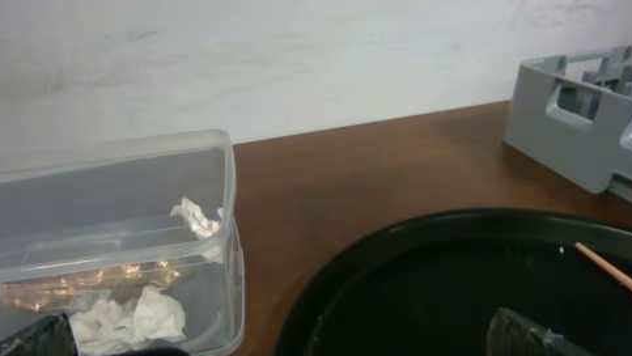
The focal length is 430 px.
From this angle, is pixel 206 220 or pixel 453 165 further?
pixel 453 165

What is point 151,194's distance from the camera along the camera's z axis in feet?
1.344

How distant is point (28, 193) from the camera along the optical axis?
15.47 inches

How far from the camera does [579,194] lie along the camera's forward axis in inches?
18.49

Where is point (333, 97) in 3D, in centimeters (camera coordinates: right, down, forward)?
(2.4, -12.0, 64.0)

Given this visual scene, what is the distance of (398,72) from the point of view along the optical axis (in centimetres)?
65.3

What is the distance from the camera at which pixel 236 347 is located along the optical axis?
0.991 ft

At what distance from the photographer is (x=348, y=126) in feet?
2.194

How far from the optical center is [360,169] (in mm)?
541

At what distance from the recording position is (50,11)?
0.483m

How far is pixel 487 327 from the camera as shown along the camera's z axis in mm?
310

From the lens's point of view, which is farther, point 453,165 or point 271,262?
point 453,165

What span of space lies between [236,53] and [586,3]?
1.815 ft

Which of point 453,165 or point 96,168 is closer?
point 96,168

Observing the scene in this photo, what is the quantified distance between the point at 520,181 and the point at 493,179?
1.11 inches

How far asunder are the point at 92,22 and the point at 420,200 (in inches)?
17.53

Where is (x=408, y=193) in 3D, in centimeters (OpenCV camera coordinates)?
(10.4, 1.7, 48.9)

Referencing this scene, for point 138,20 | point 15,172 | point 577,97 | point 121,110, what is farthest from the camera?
point 121,110

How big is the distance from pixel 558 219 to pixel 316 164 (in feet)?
0.914

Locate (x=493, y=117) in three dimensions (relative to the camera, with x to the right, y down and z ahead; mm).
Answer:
(270, -93, 671)

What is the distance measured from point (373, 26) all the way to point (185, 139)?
0.344 metres

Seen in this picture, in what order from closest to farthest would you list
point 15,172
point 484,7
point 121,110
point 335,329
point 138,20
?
point 335,329 < point 15,172 < point 138,20 < point 121,110 < point 484,7

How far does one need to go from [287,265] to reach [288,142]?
0.273m
